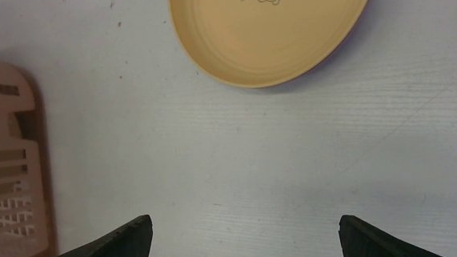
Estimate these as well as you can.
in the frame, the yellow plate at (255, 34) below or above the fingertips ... Above.
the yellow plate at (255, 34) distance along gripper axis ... 8.4 inches.
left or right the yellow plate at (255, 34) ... Right.
